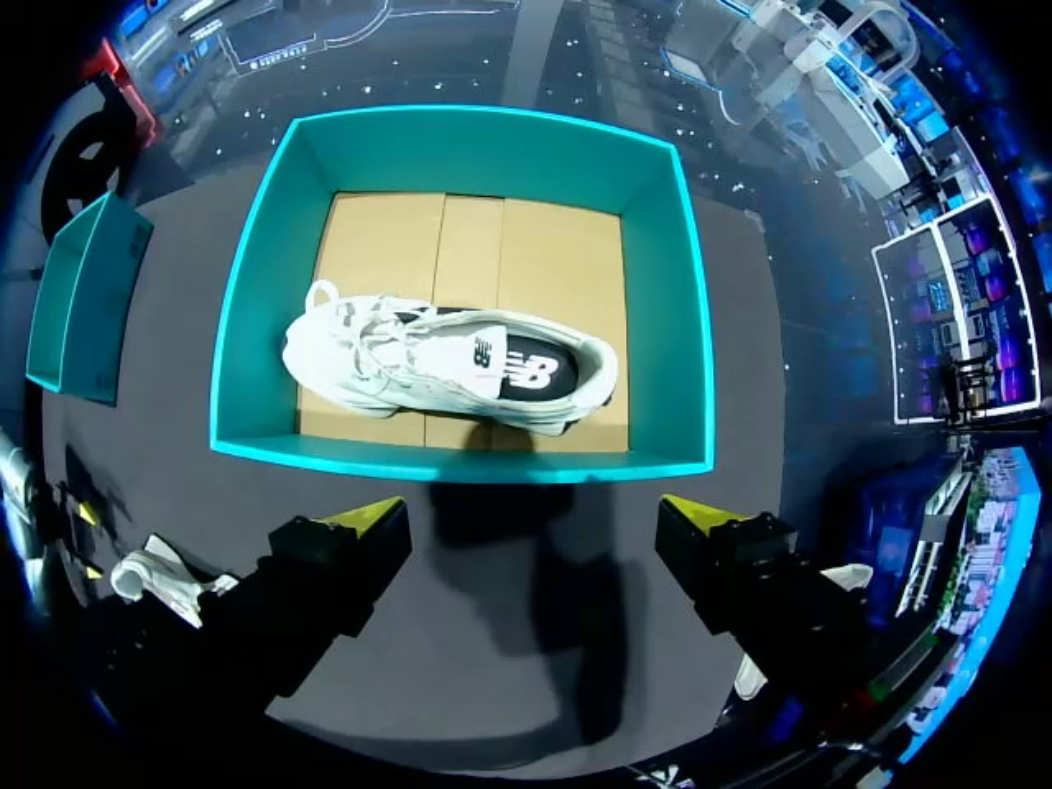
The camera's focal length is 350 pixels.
the shoe seen at (373, 354) distance from the teal shoebox seen at (495, 152) (cm) = 22
